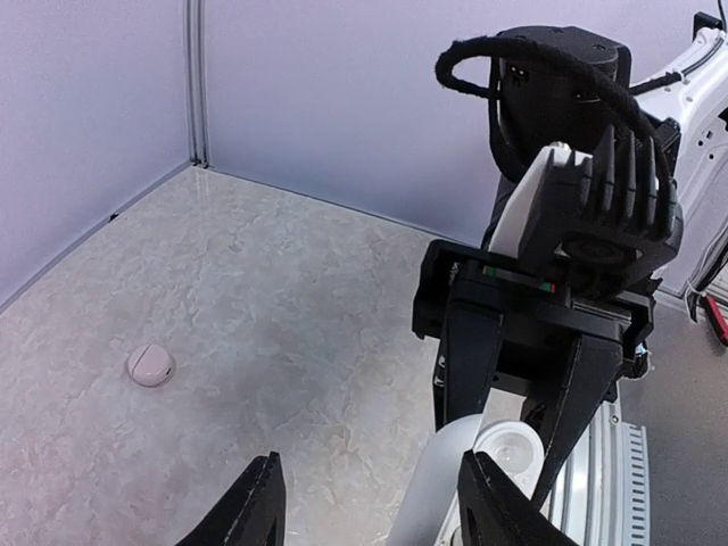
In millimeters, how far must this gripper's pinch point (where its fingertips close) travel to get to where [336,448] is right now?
284

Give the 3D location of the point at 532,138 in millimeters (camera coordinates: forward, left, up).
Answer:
(169, -78, 63)

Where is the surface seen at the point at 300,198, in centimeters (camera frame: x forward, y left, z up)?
(67.4, 11.0, 12.8)

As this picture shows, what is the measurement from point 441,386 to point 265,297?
0.384m

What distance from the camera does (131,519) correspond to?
0.263 m

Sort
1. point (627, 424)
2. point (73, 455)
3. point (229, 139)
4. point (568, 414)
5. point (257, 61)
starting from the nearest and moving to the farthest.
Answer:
point (568, 414), point (73, 455), point (627, 424), point (257, 61), point (229, 139)

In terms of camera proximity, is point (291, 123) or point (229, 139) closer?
point (291, 123)

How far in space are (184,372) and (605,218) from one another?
1.366 ft

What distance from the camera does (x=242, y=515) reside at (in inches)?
2.57

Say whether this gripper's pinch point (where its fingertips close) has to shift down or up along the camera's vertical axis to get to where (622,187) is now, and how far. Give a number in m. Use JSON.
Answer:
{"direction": "up", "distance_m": 0.068}

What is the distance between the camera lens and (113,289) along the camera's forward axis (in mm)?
462

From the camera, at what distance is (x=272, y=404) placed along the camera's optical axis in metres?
0.380

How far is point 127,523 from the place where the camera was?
0.851 ft

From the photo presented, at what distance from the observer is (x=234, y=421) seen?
1.180ft

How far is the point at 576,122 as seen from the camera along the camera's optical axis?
15.6 cm

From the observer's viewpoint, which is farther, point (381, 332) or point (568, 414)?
point (381, 332)

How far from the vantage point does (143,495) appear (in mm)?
283

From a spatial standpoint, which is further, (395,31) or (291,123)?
(291,123)

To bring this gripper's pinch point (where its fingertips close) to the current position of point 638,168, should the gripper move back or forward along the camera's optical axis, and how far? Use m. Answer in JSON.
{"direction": "back", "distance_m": 0.025}

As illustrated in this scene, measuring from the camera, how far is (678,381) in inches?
17.61

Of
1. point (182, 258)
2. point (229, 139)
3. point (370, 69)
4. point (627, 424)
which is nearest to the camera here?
point (627, 424)

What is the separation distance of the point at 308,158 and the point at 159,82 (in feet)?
1.050

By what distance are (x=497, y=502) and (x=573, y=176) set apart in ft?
0.222

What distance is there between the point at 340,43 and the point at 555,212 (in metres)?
0.617

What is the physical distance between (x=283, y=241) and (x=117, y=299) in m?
0.250

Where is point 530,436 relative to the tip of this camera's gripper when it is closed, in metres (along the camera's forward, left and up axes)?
(0.017, -0.050, 0.000)

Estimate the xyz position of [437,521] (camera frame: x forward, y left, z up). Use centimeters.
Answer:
(9.8, -2.0, -7.0)
